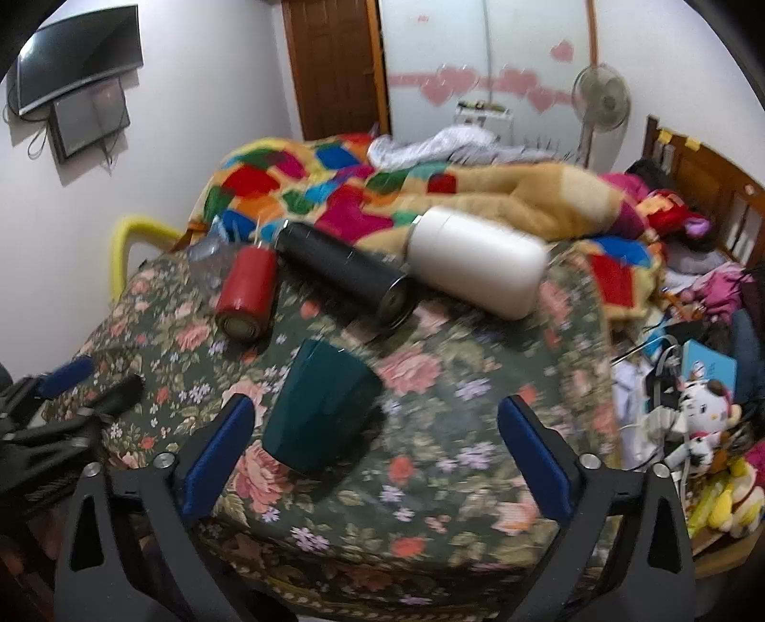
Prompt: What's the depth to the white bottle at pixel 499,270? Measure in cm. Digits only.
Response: 23.9

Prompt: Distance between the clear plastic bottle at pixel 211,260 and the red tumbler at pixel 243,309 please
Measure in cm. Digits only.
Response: 10.6

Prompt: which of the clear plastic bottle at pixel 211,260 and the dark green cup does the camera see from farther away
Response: clear plastic bottle

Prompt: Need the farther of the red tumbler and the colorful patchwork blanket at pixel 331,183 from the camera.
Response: colorful patchwork blanket

